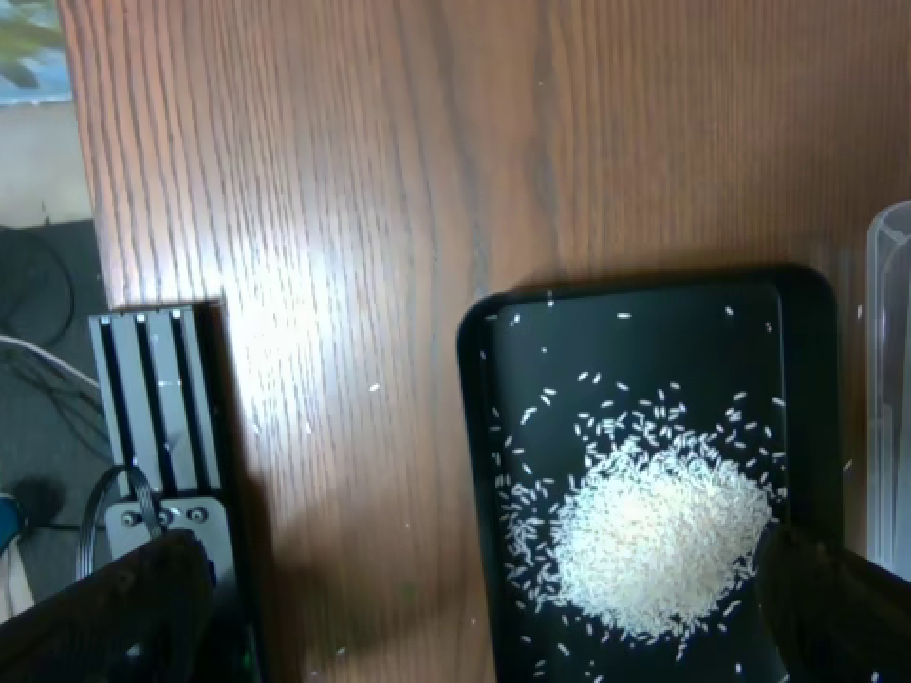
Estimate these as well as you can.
- Lateral offset, tool tip to the black tray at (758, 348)?
A) left by 157 mm
B) right by 157 mm
- B
- Report the distance the black tray lies ahead of the fingertips along the gripper's heading.
A) 236 mm
B) 119 mm
C) 940 mm
D) 471 mm
- A
